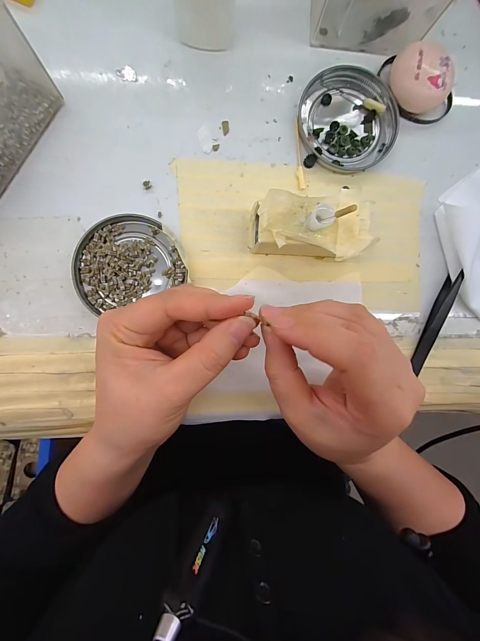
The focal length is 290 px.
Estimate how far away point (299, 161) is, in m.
0.228
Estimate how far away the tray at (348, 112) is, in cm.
23.1
